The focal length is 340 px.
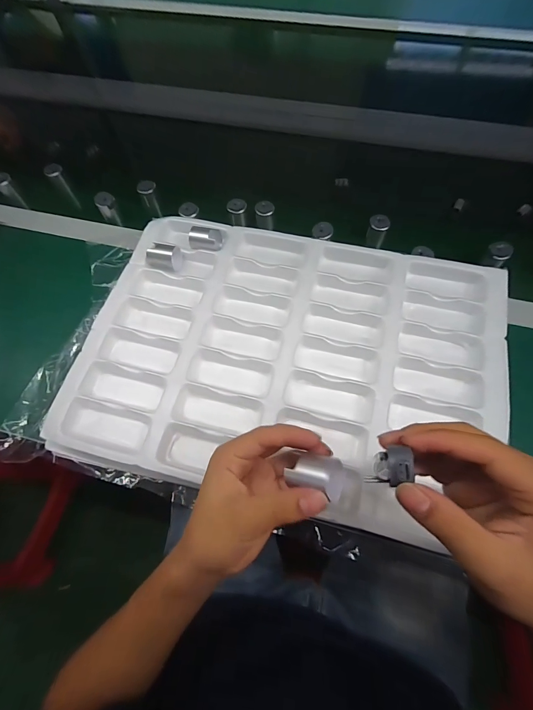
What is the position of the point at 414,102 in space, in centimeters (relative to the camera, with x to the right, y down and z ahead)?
(83.5, -142.3, 189.3)

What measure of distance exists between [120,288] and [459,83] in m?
2.189

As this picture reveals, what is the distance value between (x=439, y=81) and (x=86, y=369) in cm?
231.5

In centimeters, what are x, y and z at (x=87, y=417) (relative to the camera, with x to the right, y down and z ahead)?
(-18.9, 6.6, 35.6)

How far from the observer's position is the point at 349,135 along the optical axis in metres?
0.975

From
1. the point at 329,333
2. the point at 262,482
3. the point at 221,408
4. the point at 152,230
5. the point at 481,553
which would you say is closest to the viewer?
the point at 481,553

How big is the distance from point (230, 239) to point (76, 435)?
0.295 meters

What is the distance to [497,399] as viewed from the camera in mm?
342

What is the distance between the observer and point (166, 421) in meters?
0.347

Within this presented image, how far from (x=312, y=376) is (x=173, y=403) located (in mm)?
153

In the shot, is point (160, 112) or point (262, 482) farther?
point (160, 112)

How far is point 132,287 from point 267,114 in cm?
87.9

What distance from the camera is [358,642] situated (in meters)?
0.421

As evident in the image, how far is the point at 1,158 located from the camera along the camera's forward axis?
0.631 meters

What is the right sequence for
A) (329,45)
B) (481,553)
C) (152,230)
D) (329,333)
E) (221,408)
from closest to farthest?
(481,553) < (221,408) < (329,333) < (152,230) < (329,45)

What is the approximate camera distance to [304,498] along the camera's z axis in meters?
0.229

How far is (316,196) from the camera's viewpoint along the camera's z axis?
1.072m

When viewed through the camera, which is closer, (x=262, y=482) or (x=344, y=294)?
(x=262, y=482)

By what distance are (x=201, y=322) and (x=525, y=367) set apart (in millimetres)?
680

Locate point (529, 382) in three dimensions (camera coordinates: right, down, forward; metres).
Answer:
(0.536, 0.056, 0.685)

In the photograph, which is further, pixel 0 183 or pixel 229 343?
pixel 0 183

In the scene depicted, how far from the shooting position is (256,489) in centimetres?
28.2

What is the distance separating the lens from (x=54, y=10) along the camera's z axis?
87.1 centimetres
